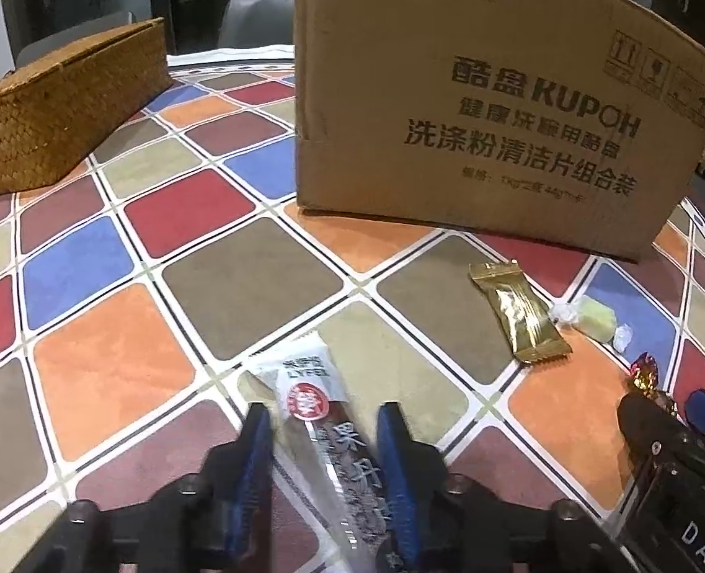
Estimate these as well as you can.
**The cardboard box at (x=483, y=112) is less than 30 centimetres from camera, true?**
yes

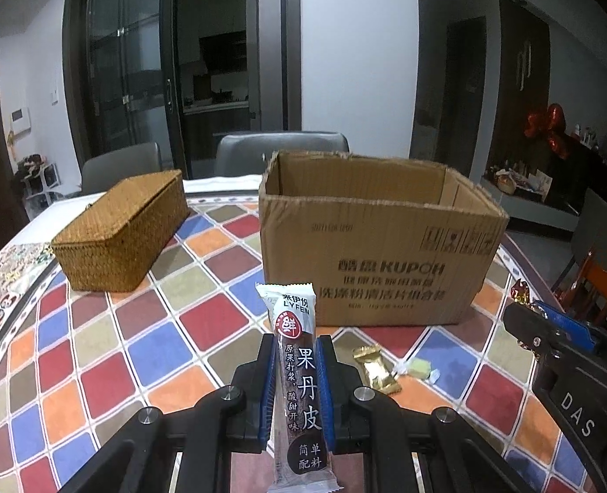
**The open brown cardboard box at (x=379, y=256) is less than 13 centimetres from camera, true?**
no

